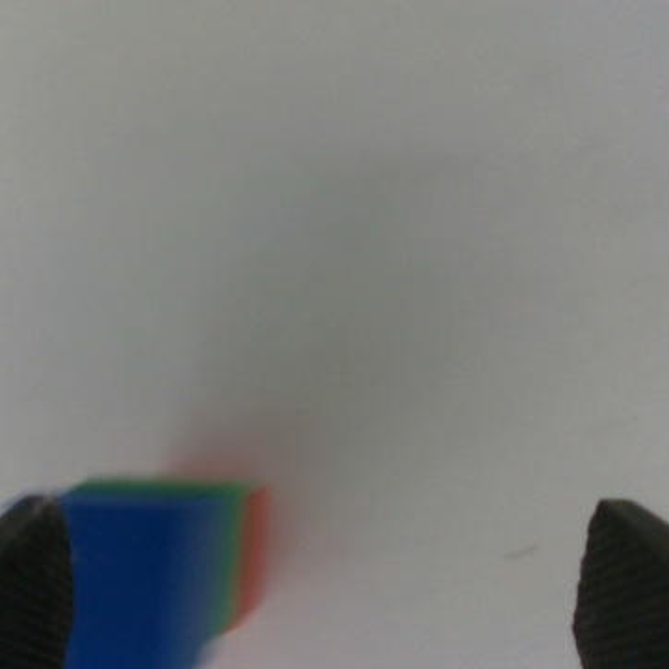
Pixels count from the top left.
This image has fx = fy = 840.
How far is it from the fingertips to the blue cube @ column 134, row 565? The distance from the fingertips to the blue cube @ column 134, row 565 is 131 mm.
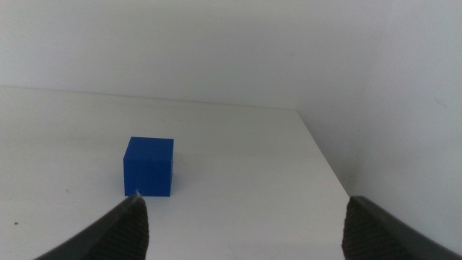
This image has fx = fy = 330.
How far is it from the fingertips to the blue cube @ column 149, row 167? The distance from the fingertips to the blue cube @ column 149, row 167 is 263 mm.
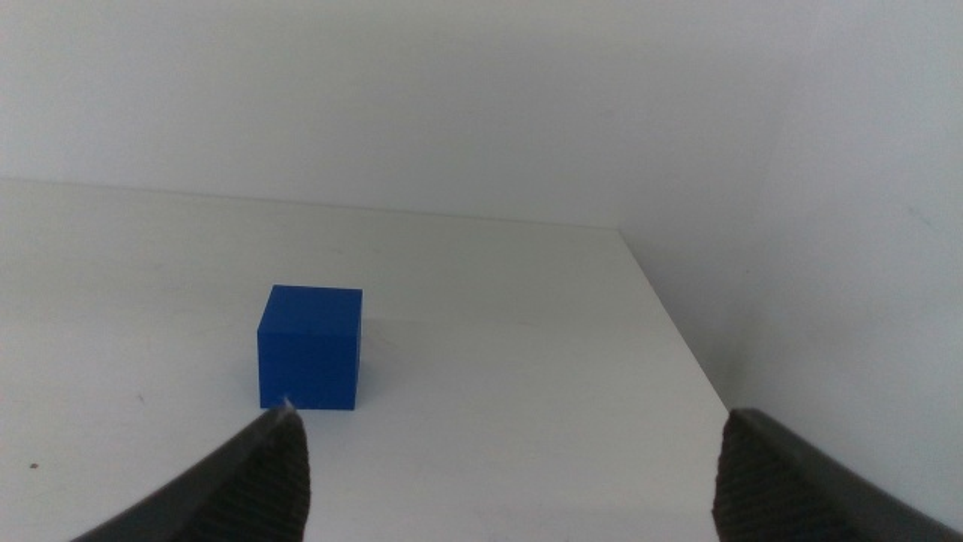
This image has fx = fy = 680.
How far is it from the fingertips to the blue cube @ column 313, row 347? The distance from the fingertips to the blue cube @ column 313, row 347 is 261 mm.
